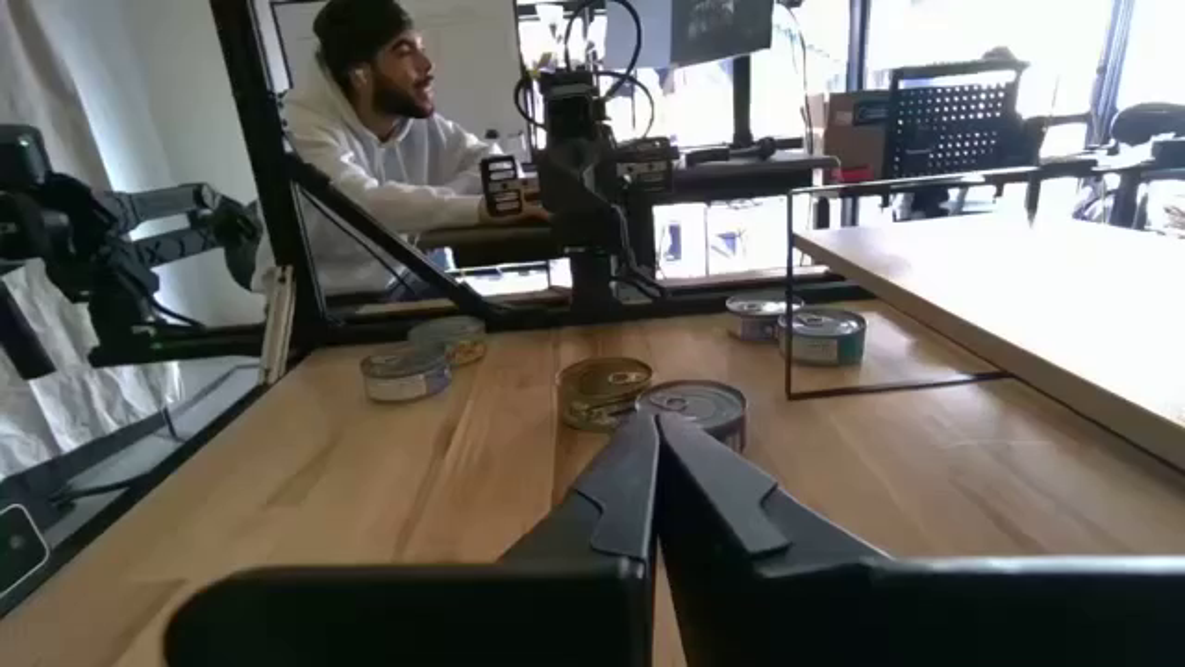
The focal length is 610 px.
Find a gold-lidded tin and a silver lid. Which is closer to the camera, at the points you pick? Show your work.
Gold-lidded tin: pixel (602, 382), depth: about 51.8 cm
Silver lid: pixel (824, 323), depth: about 60.6 cm
Comparison: 51.8 < 60.6
Closer to the camera: gold-lidded tin
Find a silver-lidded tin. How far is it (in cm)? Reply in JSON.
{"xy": [710, 401], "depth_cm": 46.9}
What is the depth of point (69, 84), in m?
1.699
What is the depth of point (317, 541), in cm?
39.0
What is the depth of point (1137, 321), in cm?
25.8
